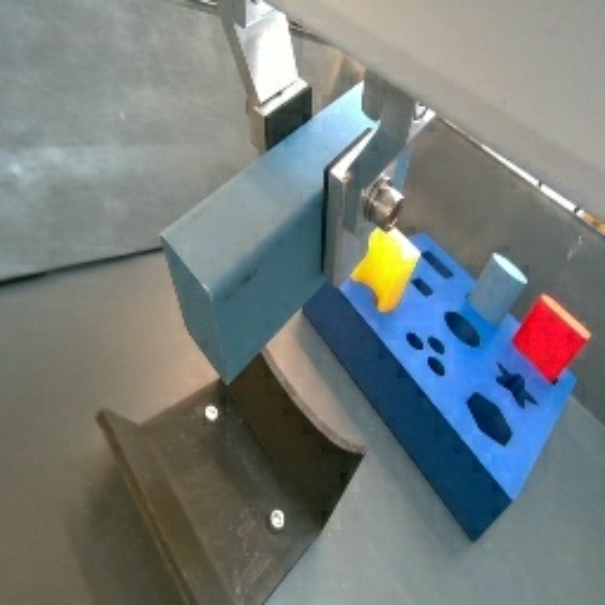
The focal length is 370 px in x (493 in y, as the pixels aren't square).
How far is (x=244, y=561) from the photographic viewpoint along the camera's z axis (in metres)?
0.225

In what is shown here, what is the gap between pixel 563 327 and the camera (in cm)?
38.3

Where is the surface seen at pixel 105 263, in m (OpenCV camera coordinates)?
(-0.180, -0.028, 0.347)

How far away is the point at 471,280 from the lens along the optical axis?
1.605 feet

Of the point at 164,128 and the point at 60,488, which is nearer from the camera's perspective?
the point at 60,488

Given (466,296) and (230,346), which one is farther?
(466,296)

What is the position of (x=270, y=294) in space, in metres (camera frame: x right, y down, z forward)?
(-0.009, -0.002, 0.132)

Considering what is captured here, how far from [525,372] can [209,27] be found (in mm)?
473

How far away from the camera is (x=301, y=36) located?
57.1 centimetres

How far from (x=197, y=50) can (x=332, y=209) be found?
0.387 meters

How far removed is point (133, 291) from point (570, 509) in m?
0.455

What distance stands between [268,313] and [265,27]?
7.6 centimetres

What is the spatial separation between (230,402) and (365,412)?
0.430ft

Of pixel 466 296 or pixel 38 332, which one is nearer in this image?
pixel 38 332

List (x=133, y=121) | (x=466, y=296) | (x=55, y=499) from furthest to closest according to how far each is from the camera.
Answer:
(x=466, y=296) → (x=133, y=121) → (x=55, y=499)

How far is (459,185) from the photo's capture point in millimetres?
570

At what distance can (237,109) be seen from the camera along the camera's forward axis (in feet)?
1.541

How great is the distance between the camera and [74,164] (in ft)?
1.087

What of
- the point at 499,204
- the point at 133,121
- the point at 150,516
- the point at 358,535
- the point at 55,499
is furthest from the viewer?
the point at 499,204

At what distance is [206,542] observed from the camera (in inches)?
8.81

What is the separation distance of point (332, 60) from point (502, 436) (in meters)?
0.508

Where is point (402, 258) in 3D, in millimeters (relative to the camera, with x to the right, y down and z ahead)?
(99, -30, 341)

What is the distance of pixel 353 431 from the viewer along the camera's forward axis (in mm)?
328
